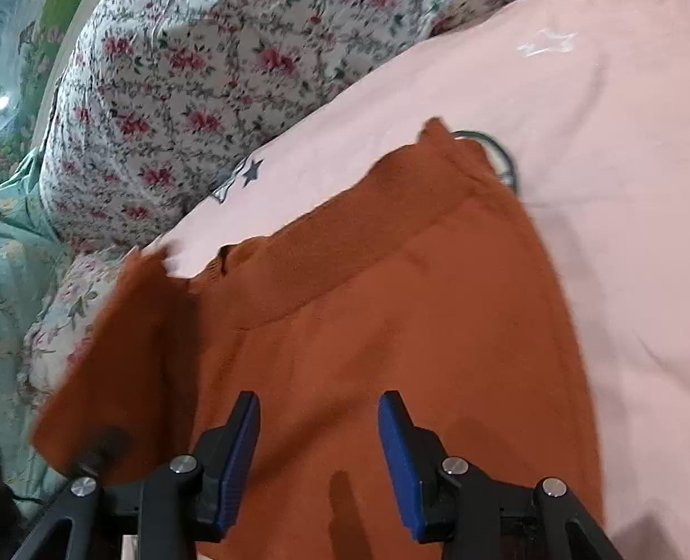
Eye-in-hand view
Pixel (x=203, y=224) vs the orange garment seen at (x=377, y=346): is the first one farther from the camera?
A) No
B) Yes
B
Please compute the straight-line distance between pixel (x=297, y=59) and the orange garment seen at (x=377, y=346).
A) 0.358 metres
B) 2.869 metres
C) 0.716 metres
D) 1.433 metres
A
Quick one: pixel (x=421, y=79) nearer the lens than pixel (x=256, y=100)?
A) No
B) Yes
B
